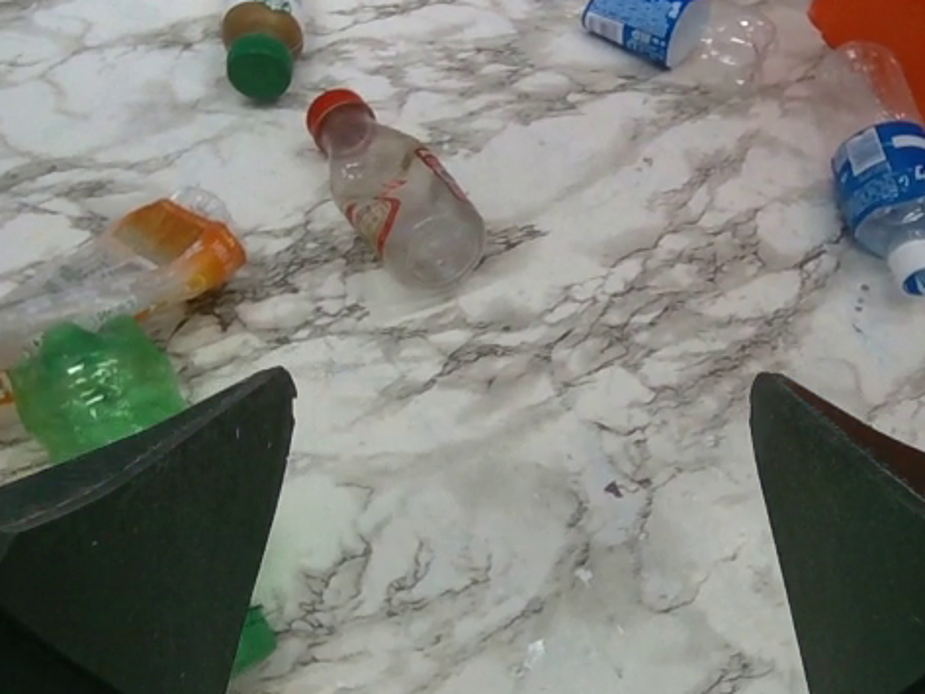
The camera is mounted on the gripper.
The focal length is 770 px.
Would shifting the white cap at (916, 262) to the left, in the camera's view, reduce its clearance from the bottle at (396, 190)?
Yes.
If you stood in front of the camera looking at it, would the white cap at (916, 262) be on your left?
Yes.
